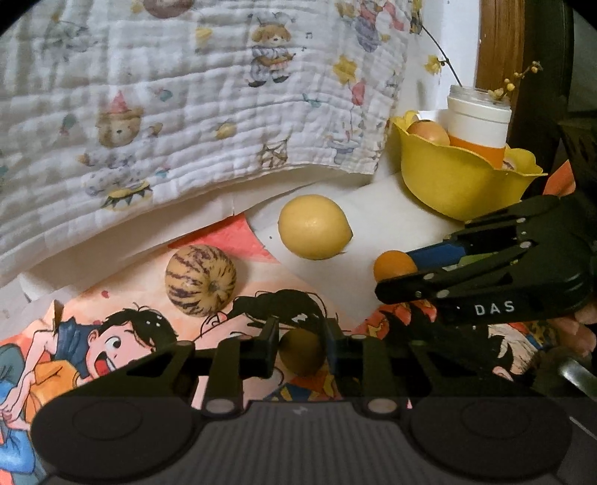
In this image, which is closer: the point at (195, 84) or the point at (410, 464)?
point at (410, 464)

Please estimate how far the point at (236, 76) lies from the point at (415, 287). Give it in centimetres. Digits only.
18.9

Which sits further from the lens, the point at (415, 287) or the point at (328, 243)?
point at (328, 243)

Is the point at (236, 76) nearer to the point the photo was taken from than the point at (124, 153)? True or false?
false

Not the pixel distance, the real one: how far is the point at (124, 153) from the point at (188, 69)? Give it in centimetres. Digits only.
6.9

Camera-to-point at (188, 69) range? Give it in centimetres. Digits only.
13.9

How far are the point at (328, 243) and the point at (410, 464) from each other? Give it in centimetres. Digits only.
19.7

